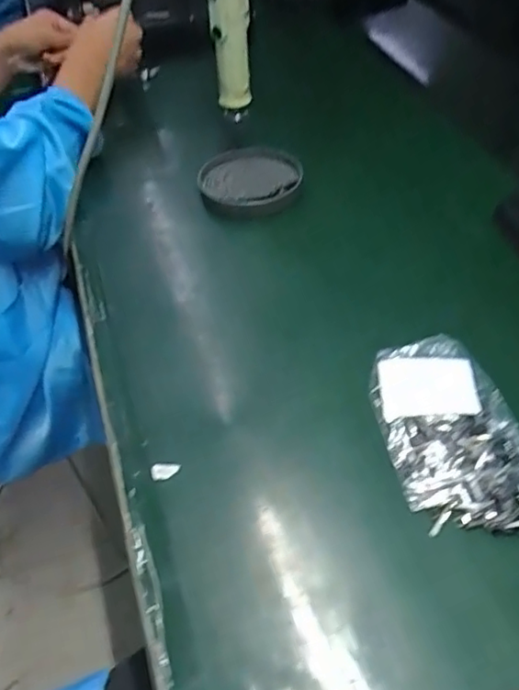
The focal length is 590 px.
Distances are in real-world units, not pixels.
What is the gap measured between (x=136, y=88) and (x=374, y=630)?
0.855 meters

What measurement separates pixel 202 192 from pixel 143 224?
0.077 meters

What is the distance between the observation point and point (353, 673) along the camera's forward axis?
0.329m

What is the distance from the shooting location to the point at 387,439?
1.406 ft

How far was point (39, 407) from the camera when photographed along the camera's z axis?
2.511 ft

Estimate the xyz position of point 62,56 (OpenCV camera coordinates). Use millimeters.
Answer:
(-274, -402, 846)

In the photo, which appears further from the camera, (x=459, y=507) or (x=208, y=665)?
(x=459, y=507)

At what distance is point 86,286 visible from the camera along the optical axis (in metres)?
0.579

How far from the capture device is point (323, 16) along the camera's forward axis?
3.816 feet

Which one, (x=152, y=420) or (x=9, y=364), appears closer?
(x=152, y=420)

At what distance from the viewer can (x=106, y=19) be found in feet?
2.523

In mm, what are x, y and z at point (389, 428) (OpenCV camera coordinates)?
(96, 62, 433)

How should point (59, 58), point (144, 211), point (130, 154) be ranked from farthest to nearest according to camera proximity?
point (59, 58), point (130, 154), point (144, 211)

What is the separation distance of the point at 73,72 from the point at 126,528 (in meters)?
0.689

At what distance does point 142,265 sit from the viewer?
2.038 ft

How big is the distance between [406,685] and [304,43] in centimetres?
115.4

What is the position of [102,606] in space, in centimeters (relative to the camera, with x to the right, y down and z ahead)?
(-29.1, 48.5, 110.0)

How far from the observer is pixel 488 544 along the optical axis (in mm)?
376

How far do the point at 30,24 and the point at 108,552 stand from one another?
901 millimetres

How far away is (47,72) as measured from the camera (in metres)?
0.894

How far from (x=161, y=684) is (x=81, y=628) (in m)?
0.865

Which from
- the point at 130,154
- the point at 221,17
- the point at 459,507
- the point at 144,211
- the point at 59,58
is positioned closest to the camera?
the point at 459,507

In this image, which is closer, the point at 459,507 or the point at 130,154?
the point at 459,507
